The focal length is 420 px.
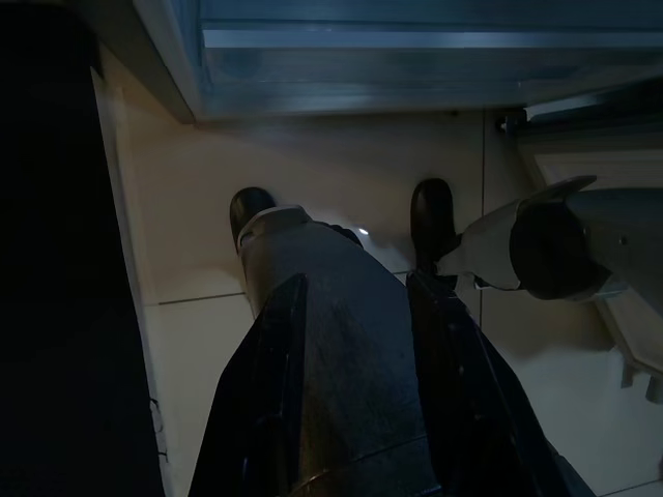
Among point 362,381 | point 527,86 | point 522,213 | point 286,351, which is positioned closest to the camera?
point 286,351

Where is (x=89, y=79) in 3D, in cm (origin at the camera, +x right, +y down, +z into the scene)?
(-29.9, -20.5, 51.1)

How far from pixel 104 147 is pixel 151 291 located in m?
0.20

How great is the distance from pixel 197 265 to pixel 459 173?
1.376ft

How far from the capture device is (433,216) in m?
0.65

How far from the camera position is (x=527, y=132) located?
0.61 meters

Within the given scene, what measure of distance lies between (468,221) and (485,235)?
10.03 inches

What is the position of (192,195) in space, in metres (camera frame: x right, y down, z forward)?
(-0.194, -0.071, 0.572)

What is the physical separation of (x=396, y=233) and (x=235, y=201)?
246 millimetres

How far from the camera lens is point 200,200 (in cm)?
57.6

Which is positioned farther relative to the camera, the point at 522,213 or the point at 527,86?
the point at 527,86

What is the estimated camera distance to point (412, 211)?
2.140ft

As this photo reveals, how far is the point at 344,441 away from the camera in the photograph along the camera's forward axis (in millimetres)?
104

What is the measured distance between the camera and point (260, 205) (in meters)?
0.57

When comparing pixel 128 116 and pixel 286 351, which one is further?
pixel 128 116

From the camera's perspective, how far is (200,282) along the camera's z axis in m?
0.59

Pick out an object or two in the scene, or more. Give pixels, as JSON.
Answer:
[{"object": "tiled floor", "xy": [312, 166]}]

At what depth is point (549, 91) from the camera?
52.6 cm
